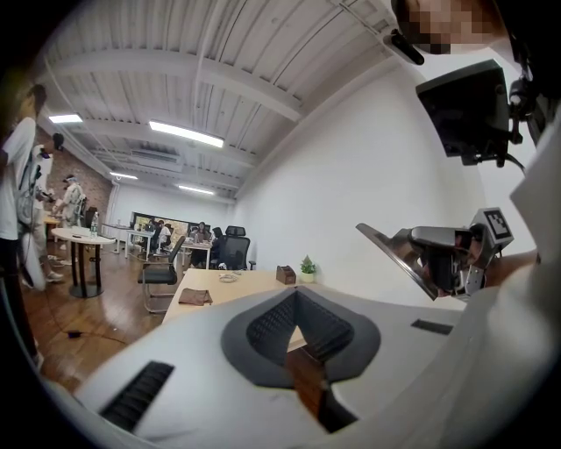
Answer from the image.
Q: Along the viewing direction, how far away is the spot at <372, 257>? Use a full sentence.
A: The spot at <372, 257> is at a depth of 28 in.
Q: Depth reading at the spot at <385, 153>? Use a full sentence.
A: Along the camera's viewing axis, the spot at <385, 153> is 28 in out.
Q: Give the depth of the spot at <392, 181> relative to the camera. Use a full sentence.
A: In camera coordinates, the spot at <392, 181> has a depth of 26 in.
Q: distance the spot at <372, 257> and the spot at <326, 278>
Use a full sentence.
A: The direct distance between the spot at <372, 257> and the spot at <326, 278> works out to 16 in.
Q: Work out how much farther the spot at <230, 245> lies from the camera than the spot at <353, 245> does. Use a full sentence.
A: The distance from the camera to the spot at <230, 245> exceeds that to the spot at <353, 245> by 46 in.
